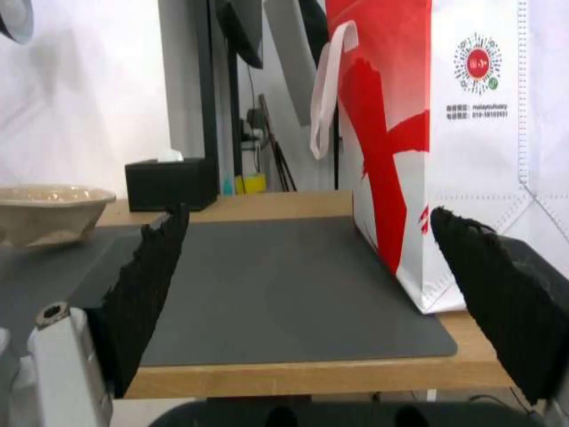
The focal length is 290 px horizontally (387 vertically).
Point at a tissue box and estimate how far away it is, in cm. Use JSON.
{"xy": [159, 185], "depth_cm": 71.7}
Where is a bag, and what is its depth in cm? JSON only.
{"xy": [441, 126], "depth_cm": 28.2}
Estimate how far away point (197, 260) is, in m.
0.458
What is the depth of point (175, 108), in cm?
90.8
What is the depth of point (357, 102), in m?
0.354
